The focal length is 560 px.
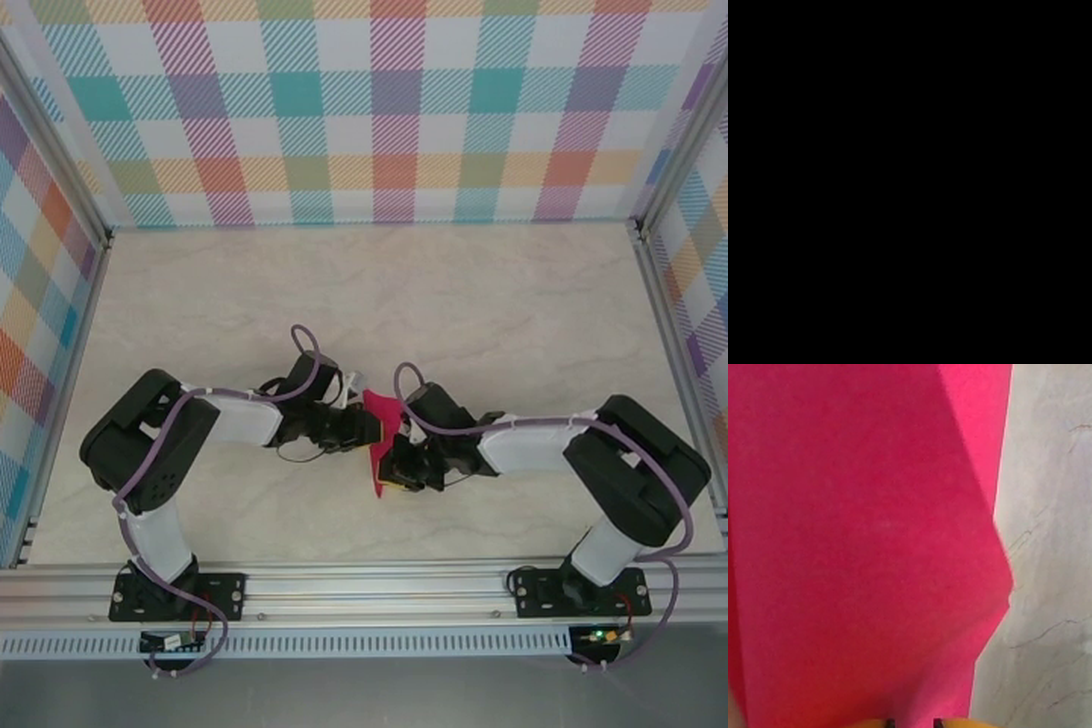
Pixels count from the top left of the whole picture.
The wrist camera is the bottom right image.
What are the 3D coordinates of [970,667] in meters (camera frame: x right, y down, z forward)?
(0.013, 0.025, 0.116)

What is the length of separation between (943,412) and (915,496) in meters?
0.014

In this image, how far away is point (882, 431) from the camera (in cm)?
8.1

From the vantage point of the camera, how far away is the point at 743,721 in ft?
0.249

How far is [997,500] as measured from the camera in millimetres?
112

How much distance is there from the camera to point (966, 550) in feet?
0.339

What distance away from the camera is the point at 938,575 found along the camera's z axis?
0.098 metres

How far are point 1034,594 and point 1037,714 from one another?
0.118 feet

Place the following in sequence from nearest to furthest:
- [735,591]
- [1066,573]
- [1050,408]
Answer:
[735,591]
[1050,408]
[1066,573]

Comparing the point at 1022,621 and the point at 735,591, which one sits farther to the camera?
the point at 1022,621

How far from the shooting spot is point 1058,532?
13.5cm

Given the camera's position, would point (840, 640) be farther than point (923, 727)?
No

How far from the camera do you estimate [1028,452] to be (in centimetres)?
11.8

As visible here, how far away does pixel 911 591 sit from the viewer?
0.304 feet

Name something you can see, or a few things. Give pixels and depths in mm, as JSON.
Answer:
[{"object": "paper", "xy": [849, 477], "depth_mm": 79}]

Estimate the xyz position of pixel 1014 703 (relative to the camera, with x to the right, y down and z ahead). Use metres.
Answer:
(0.025, 0.038, 0.136)

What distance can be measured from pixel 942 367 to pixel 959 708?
6.8 cm
